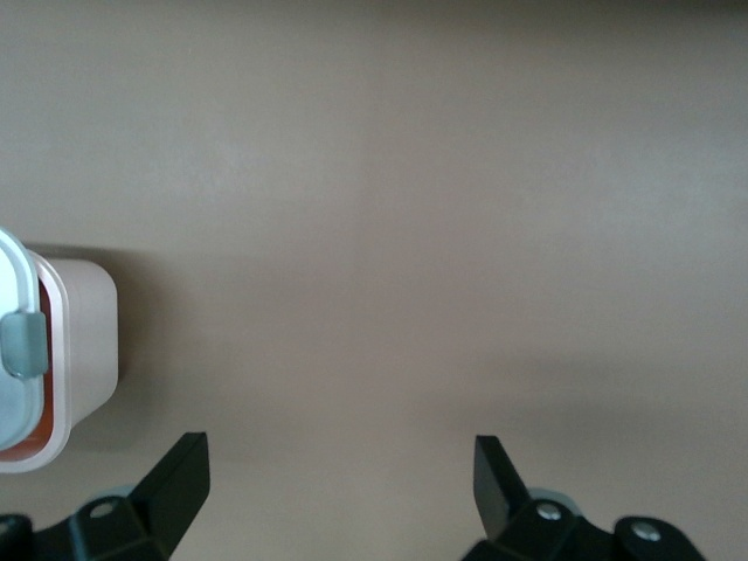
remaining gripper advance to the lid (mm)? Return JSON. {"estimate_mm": 240}
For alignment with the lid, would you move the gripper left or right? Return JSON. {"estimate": "left"}
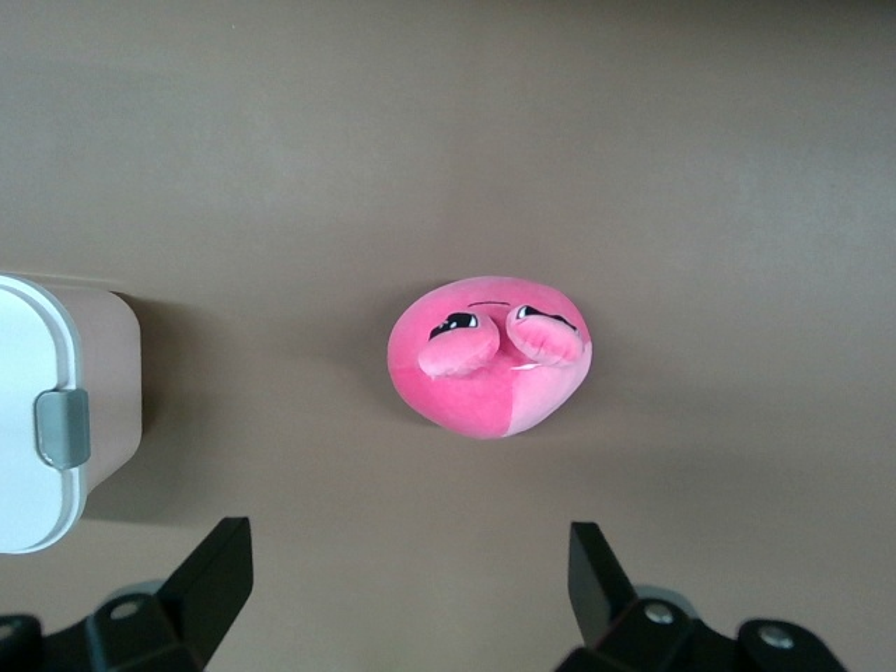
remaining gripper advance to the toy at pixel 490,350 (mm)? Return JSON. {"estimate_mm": 222}
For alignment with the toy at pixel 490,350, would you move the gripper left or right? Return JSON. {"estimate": "right"}
